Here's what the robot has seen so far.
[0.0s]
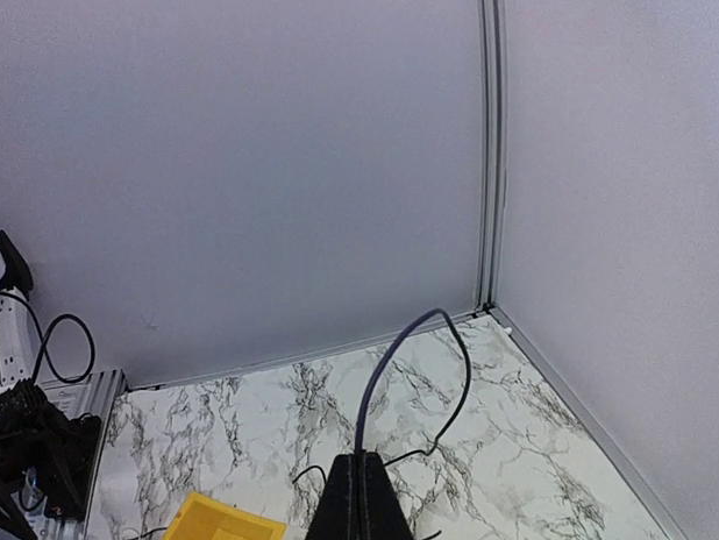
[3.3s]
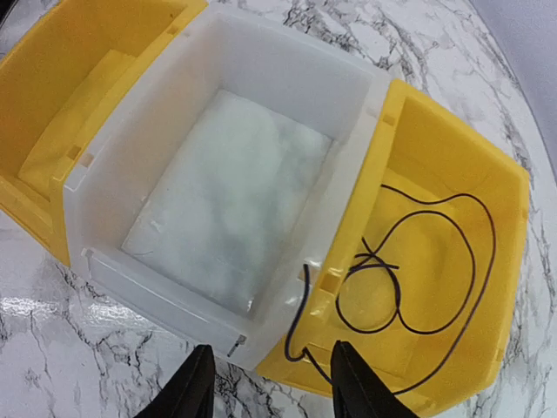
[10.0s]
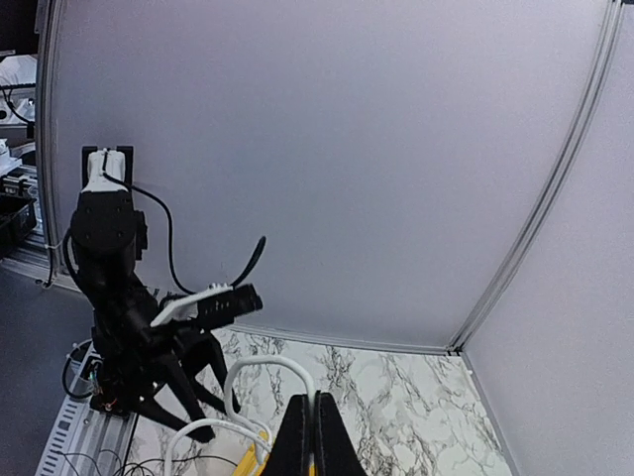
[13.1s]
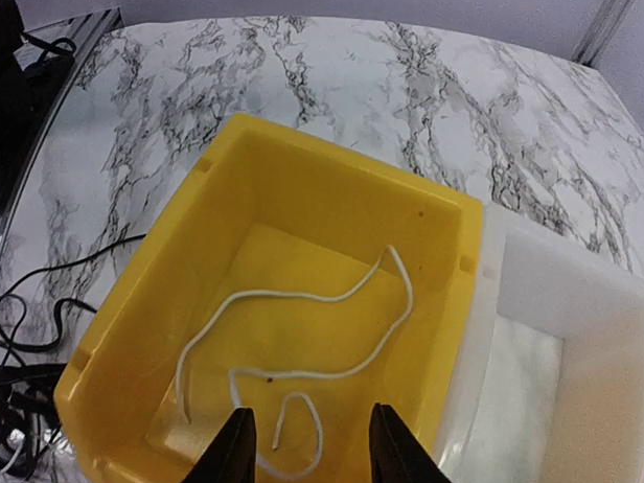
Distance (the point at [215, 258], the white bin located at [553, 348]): 214 mm
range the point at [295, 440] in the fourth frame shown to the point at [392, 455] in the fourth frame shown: 103 mm
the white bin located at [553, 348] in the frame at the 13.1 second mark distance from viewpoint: 195 mm
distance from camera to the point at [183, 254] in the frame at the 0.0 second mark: 597 mm
